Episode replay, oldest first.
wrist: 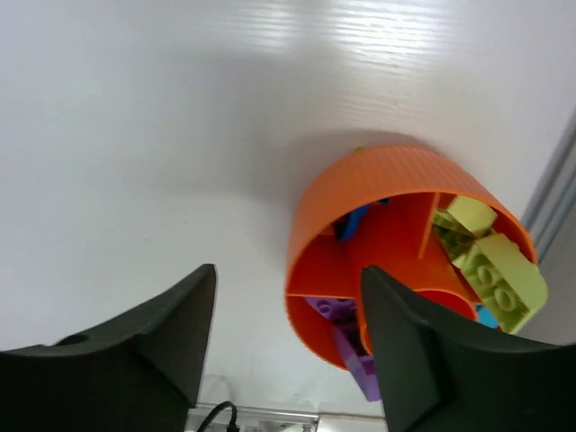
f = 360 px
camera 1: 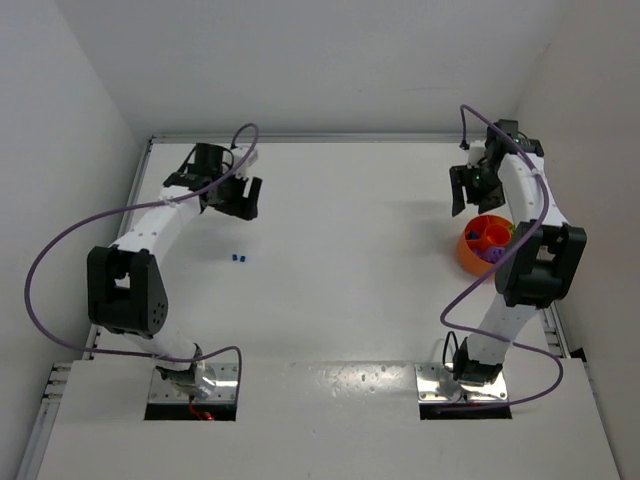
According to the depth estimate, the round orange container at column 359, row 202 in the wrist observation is 179 mm from the camera.
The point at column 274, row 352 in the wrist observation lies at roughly 381 mm from the camera.
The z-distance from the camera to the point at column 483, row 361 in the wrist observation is 56 mm.
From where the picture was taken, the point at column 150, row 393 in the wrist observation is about 80 mm away.
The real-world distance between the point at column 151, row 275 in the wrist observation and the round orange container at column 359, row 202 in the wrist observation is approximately 233 mm.
